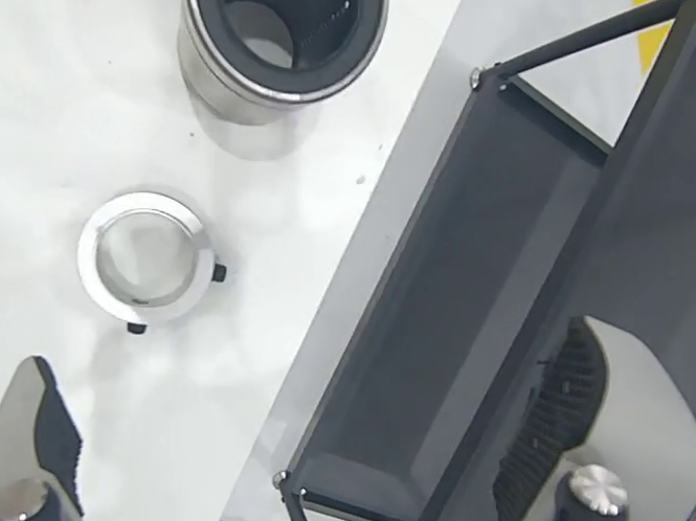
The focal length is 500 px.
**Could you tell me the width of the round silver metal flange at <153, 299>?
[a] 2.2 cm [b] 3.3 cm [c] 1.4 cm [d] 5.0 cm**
d

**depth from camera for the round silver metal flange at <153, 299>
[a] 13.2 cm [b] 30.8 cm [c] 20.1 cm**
c

